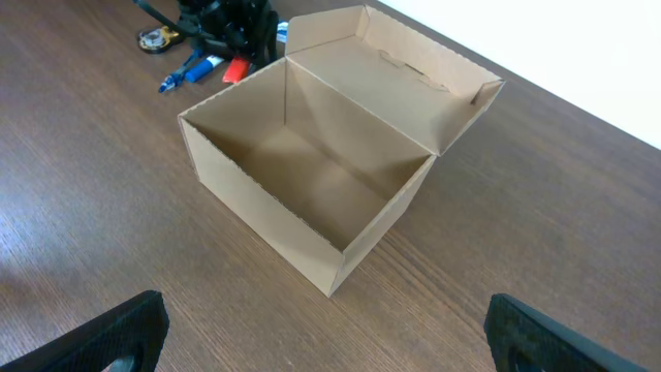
**Question:** How far in front of the end effector tip, along its axis, is the box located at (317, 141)? Give it in meters.
**Answer:** 0.323 meters in the pointing direction.

**Question:** Side offset from my fingertips to the box? Give it in meters.
**Answer:** 0.014 meters to the left or so.

